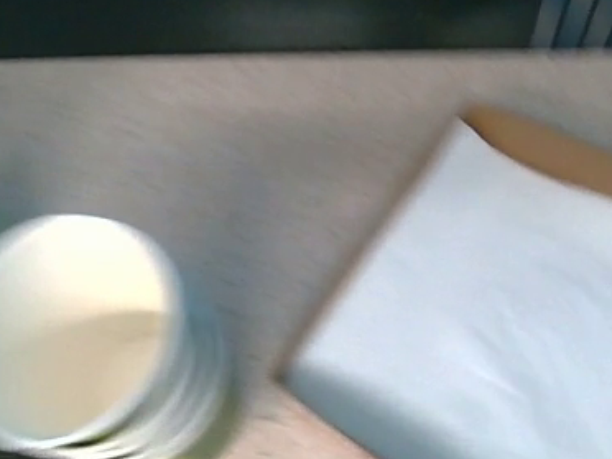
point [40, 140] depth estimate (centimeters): 50.3
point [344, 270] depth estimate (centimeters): 42.1
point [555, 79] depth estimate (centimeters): 47.6
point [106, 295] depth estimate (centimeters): 27.1
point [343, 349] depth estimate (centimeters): 36.6
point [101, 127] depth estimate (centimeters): 50.3
